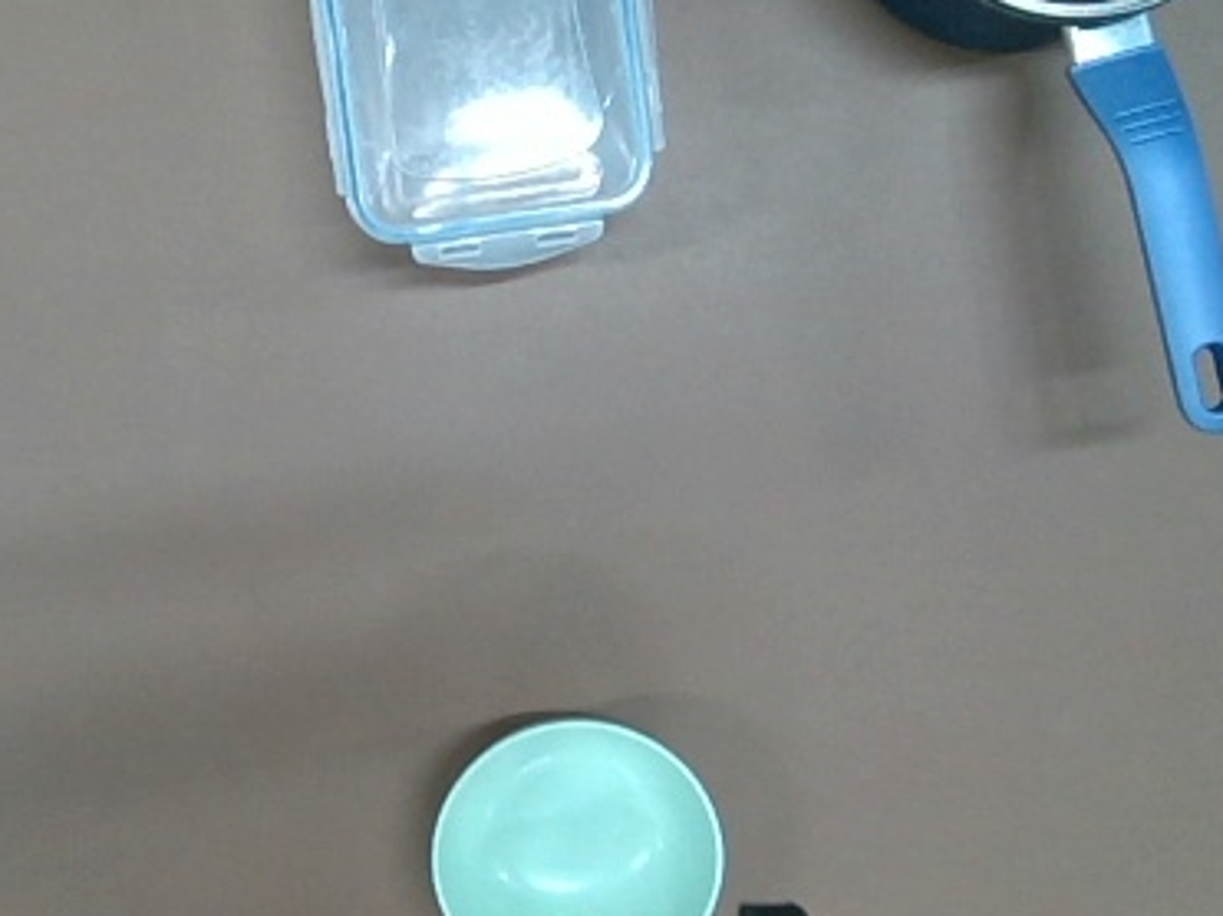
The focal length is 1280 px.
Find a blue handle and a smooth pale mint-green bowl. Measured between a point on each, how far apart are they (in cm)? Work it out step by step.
Blue handle: at (1132, 90), depth ≈ 51.9 cm
Smooth pale mint-green bowl: at (575, 841), depth ≈ 63.8 cm
Gap across the image ≈ 40.5 cm
Depth gap = 63.8 − 51.9 = 11.9 cm
Straight-line distance = √(gap across the image² + depth gap²) = √(40.5² + 11.9²) = 42.2 cm
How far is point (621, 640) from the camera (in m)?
0.63
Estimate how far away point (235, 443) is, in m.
0.62
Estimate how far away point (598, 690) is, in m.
0.63
